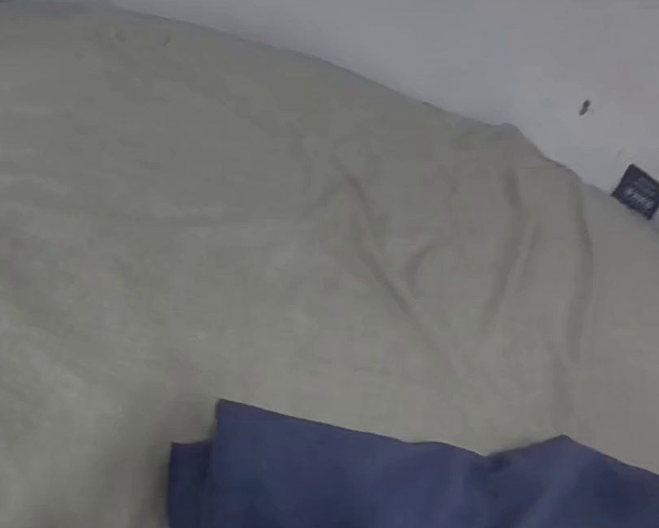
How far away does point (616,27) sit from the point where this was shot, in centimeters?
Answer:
Around 96.7 cm.
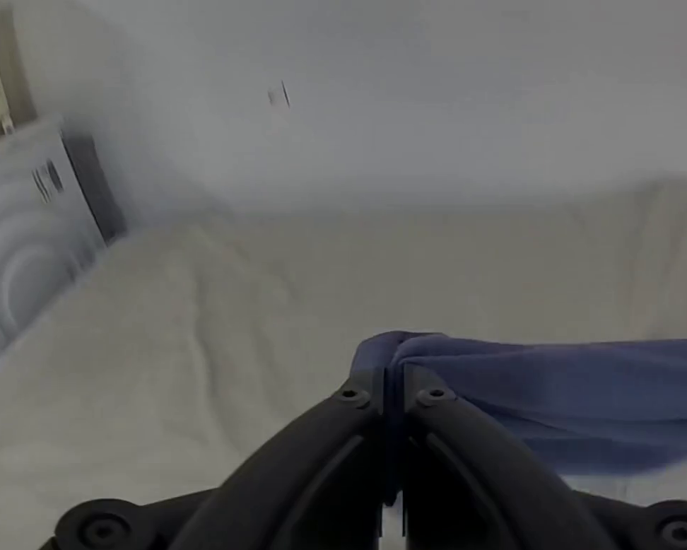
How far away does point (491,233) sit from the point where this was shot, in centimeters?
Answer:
Around 66.0 cm.
